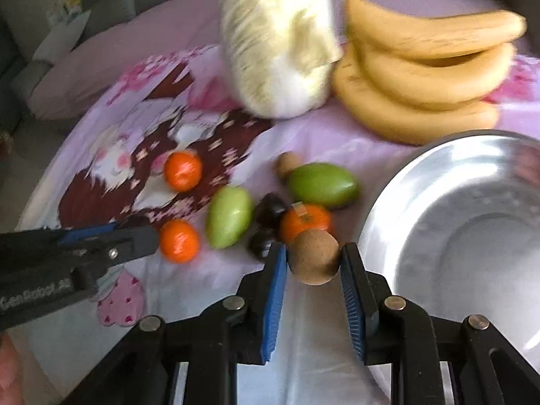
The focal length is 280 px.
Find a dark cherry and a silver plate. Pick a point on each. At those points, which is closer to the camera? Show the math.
Dark cherry: pixel (271, 208), depth ≈ 21.6 cm
Silver plate: pixel (487, 222), depth ≈ 18.9 cm
Compare the depths: 18.9 < 21.6
Closer to the camera: silver plate
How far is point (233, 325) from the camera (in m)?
0.071
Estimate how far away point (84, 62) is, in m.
0.838
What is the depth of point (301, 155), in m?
0.261
